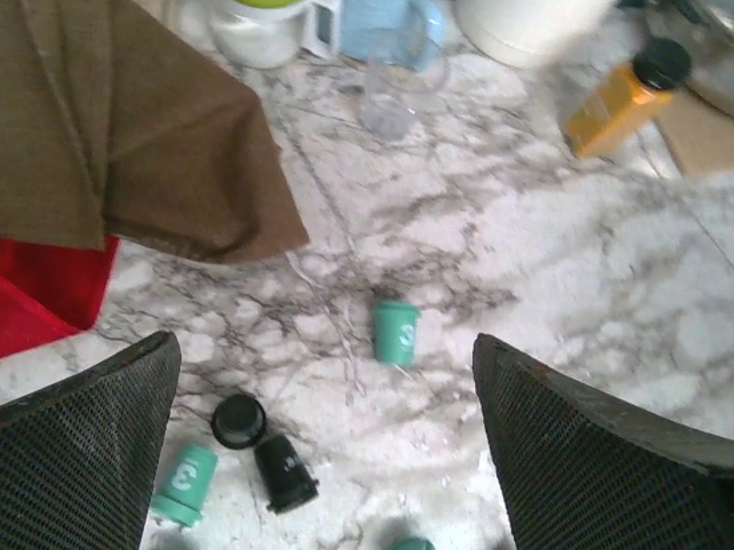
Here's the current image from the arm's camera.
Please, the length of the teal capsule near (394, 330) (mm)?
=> Around 45 millimeters
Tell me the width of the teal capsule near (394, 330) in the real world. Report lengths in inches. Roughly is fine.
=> Around 1 inch
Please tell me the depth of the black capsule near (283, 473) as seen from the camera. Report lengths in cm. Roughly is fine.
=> Around 32 centimeters
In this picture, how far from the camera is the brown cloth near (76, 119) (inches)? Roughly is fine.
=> Around 13 inches
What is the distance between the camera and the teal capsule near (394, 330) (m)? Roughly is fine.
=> Around 0.37 meters
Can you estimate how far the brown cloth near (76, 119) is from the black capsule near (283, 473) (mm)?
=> Around 260 millimeters
